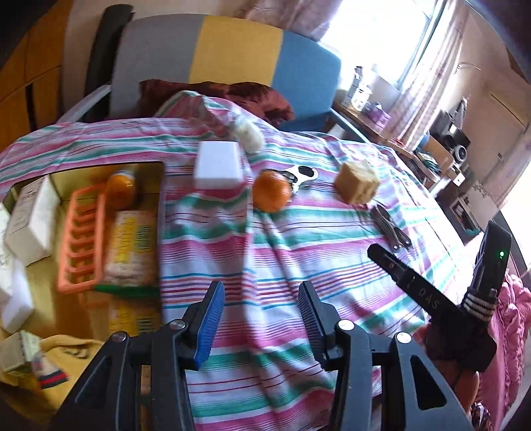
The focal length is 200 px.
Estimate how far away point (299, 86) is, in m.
0.807
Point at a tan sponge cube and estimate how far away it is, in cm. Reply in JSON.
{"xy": [357, 182], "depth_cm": 32.6}
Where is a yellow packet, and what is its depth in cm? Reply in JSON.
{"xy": [133, 239], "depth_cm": 16.0}
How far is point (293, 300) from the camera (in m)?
0.204
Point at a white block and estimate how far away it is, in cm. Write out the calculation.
Pixel: (217, 164)
Edge pixels: (194, 165), (242, 164)
Size in the image = sqrt((242 - 194)^2 + (165 - 164)^2) = 48 px
Physical size ≈ 6.3 cm
Distance from the camera = focal length * physical size / size in the image = 200 * 6.3 / 48 = 26.2 cm
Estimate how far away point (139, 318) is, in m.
0.129
